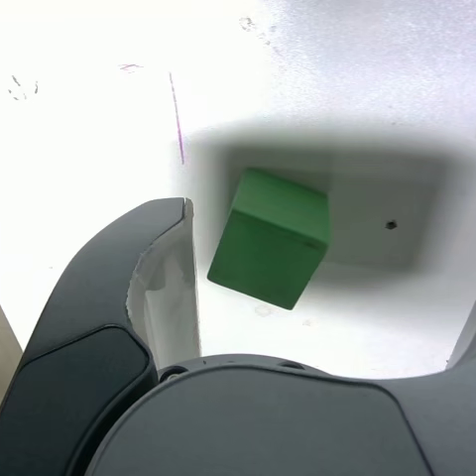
**Question:** I'm curious how wide the small solid green cube is. Answer in a sentence.
**Answer:** The small solid green cube measures 39 millimetres across.

**Question:** Give me a length estimate for the small solid green cube. Answer in a sentence.
**Answer:** Measured end to end, the small solid green cube is approximately 55 millimetres.

